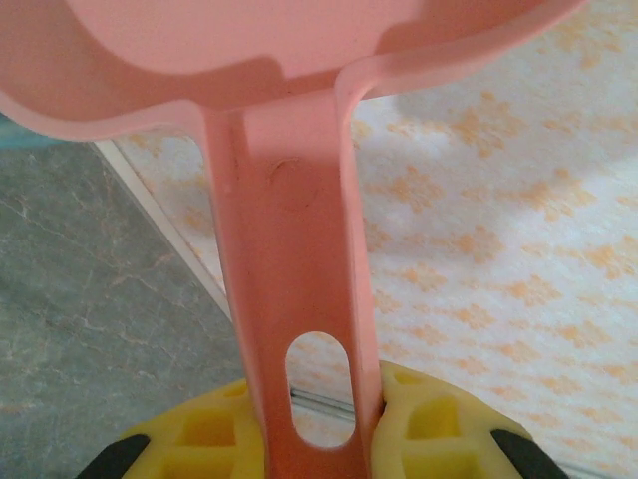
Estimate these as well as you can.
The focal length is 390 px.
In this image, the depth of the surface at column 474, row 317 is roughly 51.2 cm.
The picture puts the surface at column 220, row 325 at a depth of 68.8 cm.
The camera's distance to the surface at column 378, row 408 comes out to 7.3 cm.
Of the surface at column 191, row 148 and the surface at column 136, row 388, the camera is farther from the surface at column 136, row 388.
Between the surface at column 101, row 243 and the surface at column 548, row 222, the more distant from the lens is the surface at column 101, row 243.
